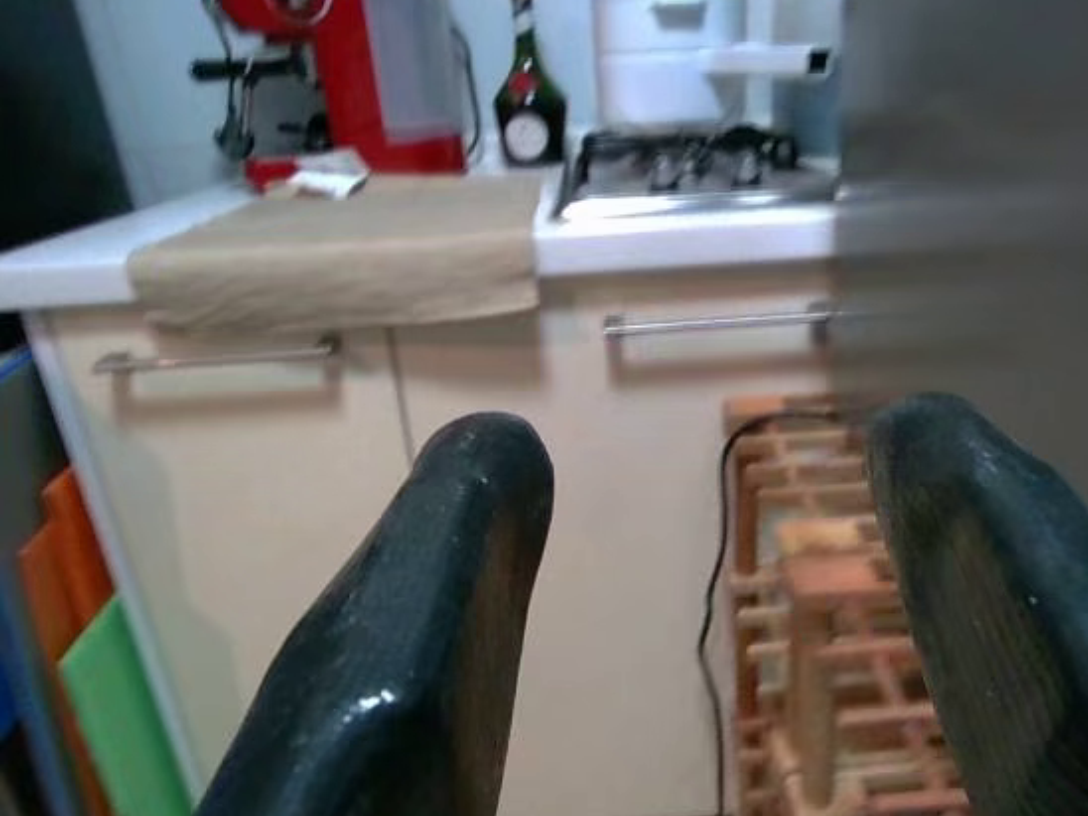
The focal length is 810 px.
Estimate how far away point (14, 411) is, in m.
0.677
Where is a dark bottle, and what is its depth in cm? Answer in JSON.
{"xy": [521, 80], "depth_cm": 103.3}
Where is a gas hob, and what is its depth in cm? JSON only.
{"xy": [695, 169], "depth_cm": 80.1}
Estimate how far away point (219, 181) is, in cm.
115.5
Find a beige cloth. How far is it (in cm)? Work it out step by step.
Position in the image: (346, 251)
Opposite edges: (127, 269), (533, 241)
Span in pixels = sqrt((533 - 127)**2 + (269 - 241)**2) = 407 px
Real span ~ 33.1 cm
Distance from the camera = focal length * real span / span in pixels = 810 * 33.1 / 407 = 65.9 cm
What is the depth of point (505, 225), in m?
0.699
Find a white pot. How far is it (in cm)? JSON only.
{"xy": [668, 52], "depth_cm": 90.0}
